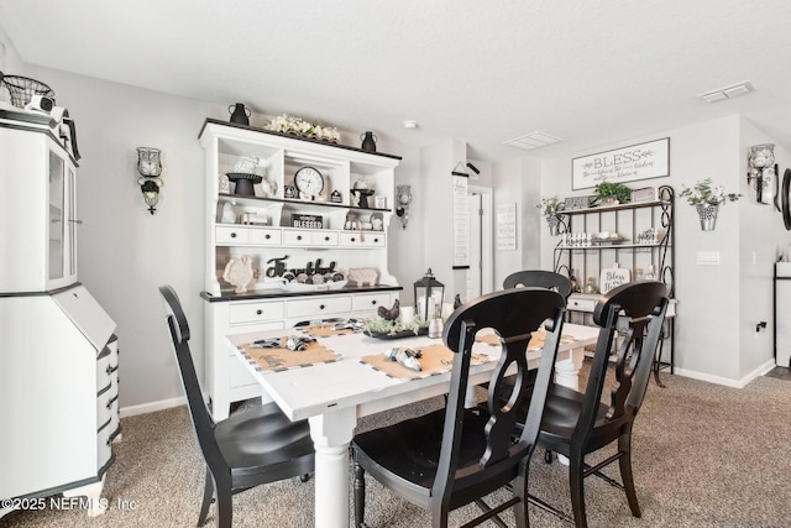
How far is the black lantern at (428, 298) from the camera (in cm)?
196.6
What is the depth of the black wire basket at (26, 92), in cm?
195.7
